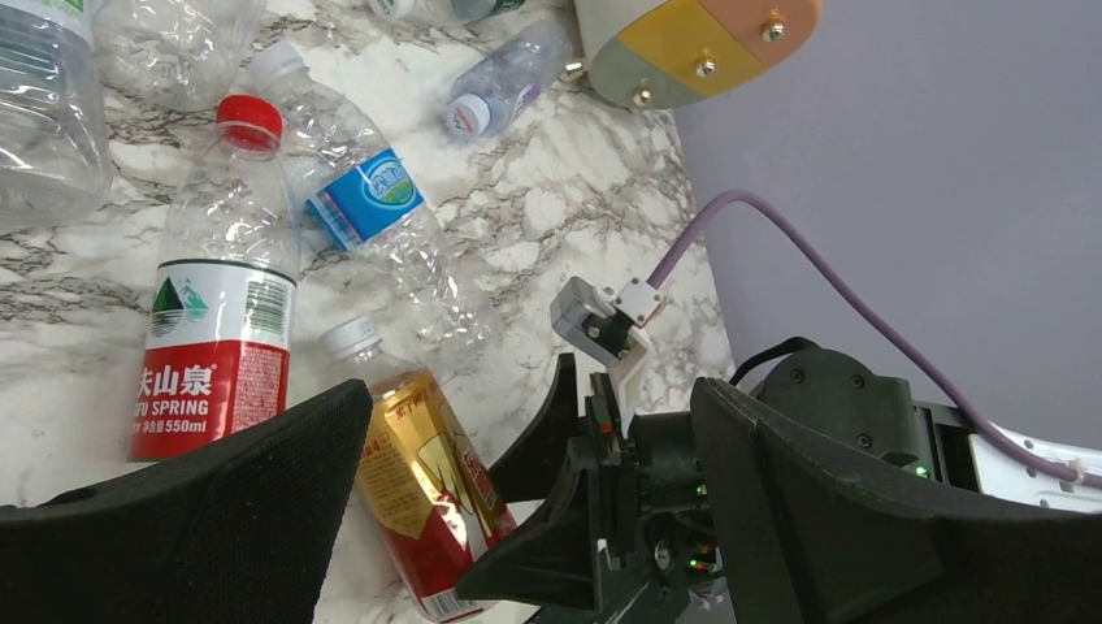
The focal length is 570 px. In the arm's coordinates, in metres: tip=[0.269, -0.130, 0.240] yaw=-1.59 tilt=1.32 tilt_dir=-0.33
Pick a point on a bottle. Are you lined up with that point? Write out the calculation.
Bottle: pixel (212, 390)
Going straight down, the gripper lands at: (198, 441)
Gap right in the picture ~ -0.018 m (measured in the arm's xy plane; from this camera angle, the point appears right of the landing spot)
Gap up in the picture ~ 0.017 m
Picture right, in the arm's axes = (cos(yaw), sin(yaw)) = (cos(-1.59), sin(-1.59)) = (-0.019, -1.000)
Picture up, in the arm's axes = (-sin(yaw), cos(yaw)) = (1.000, -0.019)
Move = gap right * picture right + gap up * picture up = -0.018 * (-0.019, -1.000) + 0.017 * (1.000, -0.019) = (0.017, 0.018) m
Goal = tip + move = (0.269, -0.130) + (0.017, 0.018) = (0.286, -0.112) m
Distance to move = sqrt(0.017**2 + 0.018**2) = 0.025 m
Lined up (within 0.02 m)? 0.025 >= 0.02, so no
